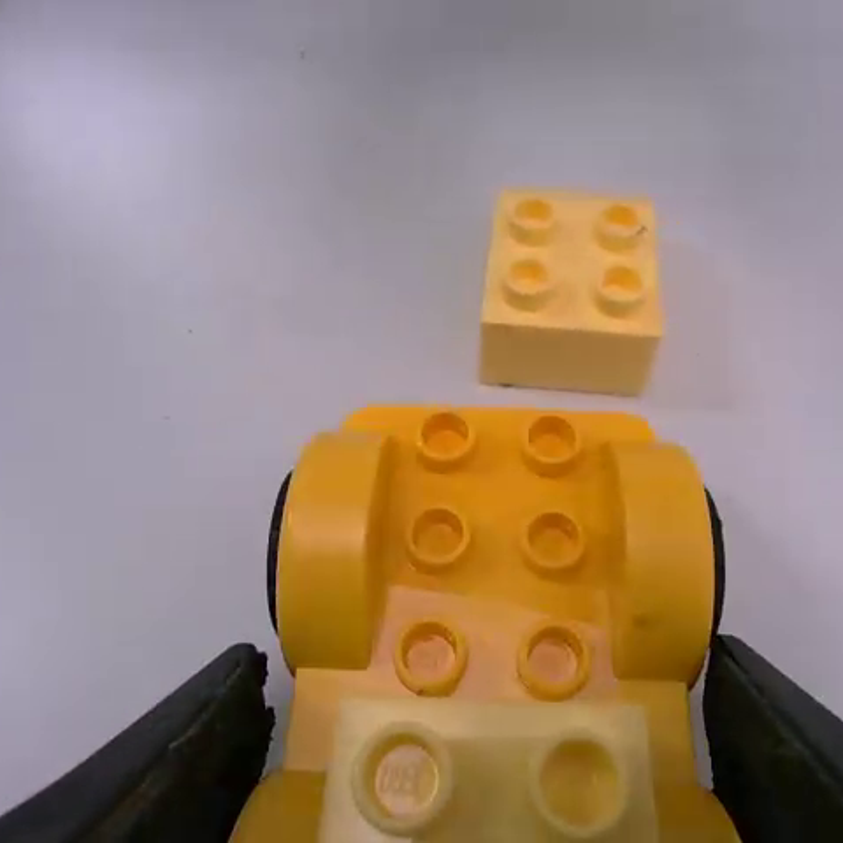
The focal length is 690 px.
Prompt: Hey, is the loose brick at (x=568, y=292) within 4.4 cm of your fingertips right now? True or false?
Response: False

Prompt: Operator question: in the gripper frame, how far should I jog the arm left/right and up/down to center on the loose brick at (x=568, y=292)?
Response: Right: 1.5 cm / up: 4.1 cm

